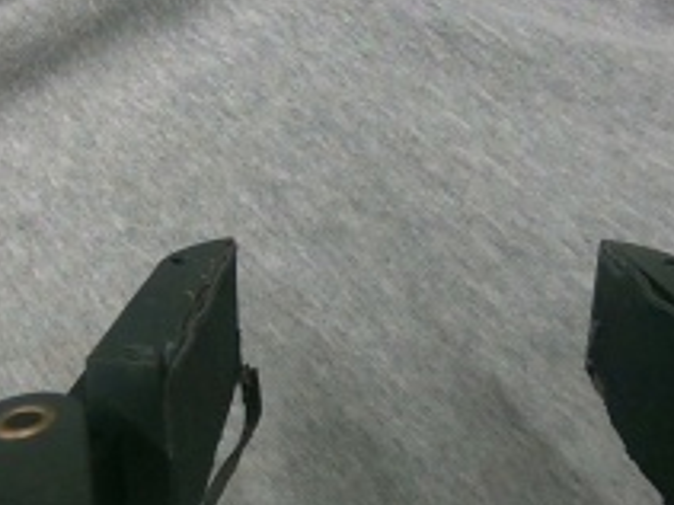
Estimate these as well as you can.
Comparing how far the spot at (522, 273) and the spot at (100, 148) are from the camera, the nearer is the spot at (522, 273).
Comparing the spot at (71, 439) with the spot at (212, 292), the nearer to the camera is the spot at (71, 439).
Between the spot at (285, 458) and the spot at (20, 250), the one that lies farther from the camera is the spot at (20, 250).
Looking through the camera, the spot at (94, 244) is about 14.4 cm away.
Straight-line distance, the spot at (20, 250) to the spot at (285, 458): 7.1 cm.
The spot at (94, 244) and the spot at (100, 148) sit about 2.5 cm from each other.
